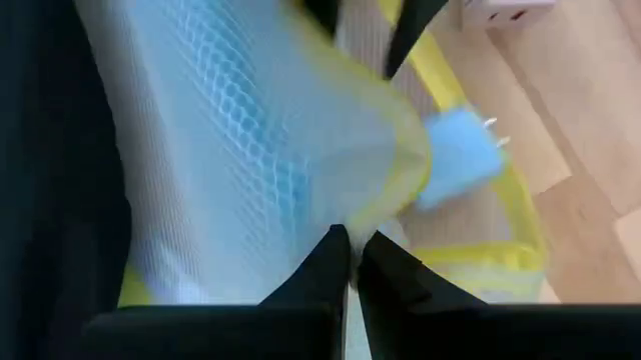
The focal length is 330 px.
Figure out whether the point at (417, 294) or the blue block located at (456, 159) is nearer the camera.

The point at (417, 294) is closer.

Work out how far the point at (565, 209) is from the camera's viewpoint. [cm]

Roughly 18.5cm from the viewpoint.

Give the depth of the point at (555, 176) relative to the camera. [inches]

I'd say 7.3in.

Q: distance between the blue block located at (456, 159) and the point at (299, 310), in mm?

I'd say 168mm.

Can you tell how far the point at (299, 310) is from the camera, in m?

I'd estimate 0.035m.

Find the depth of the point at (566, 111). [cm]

It's 18.5cm away.

